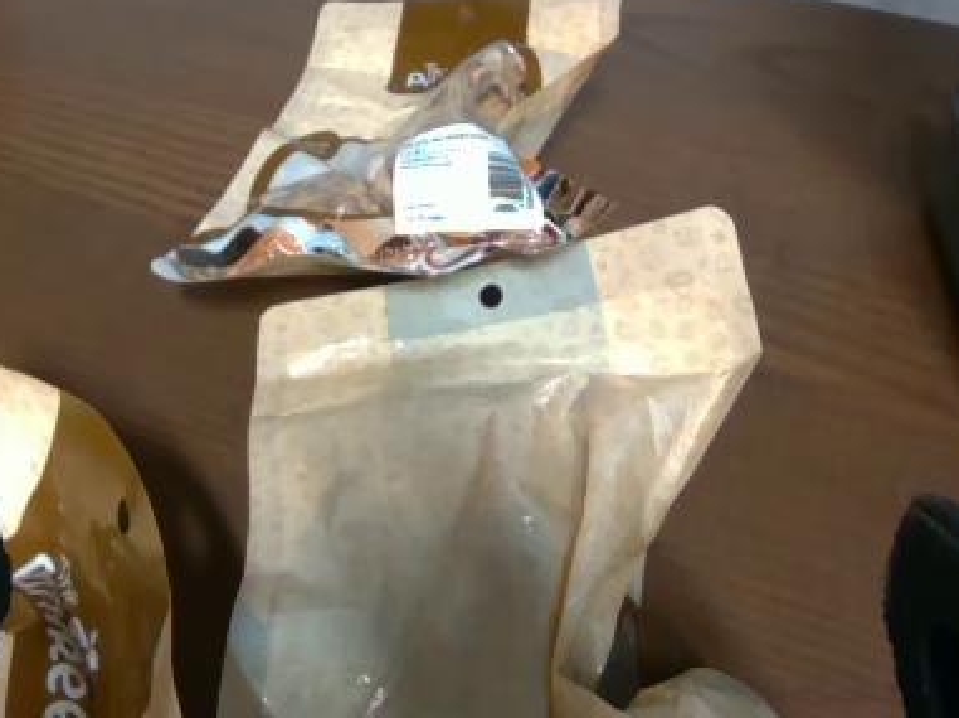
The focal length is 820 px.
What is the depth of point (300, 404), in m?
0.253
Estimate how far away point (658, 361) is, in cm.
23.3
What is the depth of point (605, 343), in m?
0.241
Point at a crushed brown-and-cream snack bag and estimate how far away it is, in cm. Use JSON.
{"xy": [11, 449], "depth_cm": 20.6}
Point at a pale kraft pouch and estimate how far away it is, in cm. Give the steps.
Pixel: (479, 437)
Edge pixels: (250, 463), (695, 463)
Size in pixels = 695 - 250 = 445 px
Physical size ≈ 12.2 cm
Depth = focal length * physical size / size in pixels = 820 * 12.2 / 445 = 22.5 cm
